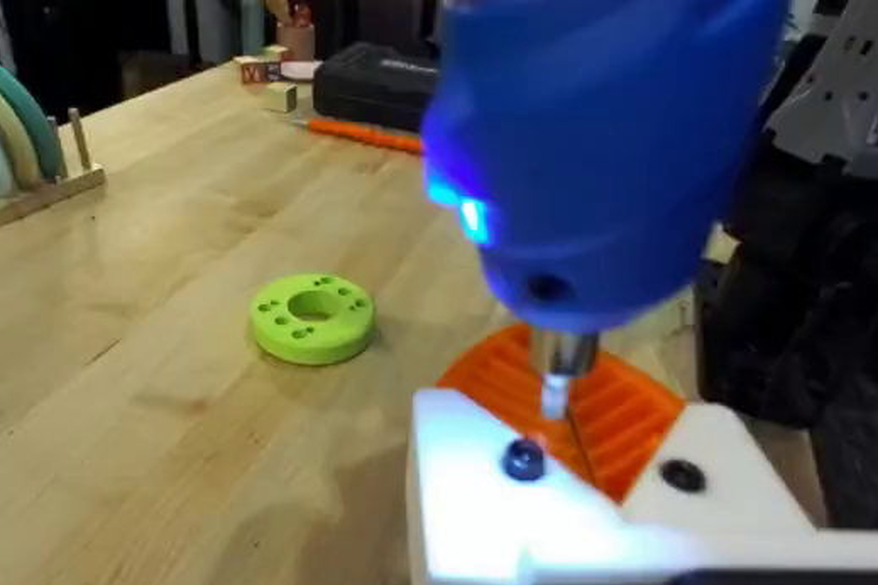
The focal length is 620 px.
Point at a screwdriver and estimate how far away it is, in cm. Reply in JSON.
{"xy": [594, 153], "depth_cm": 7.3}
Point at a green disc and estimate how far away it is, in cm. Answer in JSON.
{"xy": [312, 318], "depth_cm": 45.4}
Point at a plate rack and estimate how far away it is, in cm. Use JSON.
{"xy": [16, 210], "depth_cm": 53.8}
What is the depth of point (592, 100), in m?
0.069
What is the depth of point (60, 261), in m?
0.494
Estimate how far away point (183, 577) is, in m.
0.291
